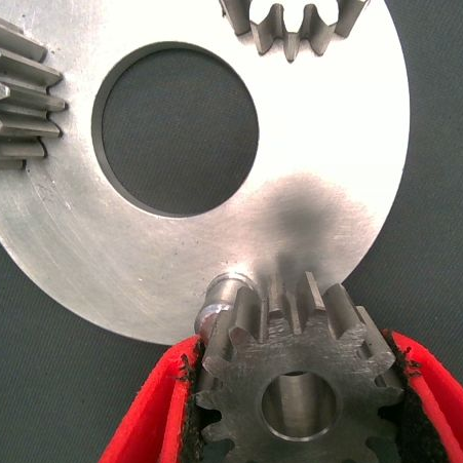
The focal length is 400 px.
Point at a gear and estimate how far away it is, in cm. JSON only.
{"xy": [291, 358], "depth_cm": 7.5}
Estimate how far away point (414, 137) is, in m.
0.118
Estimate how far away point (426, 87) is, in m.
0.115
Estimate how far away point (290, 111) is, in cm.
11.4
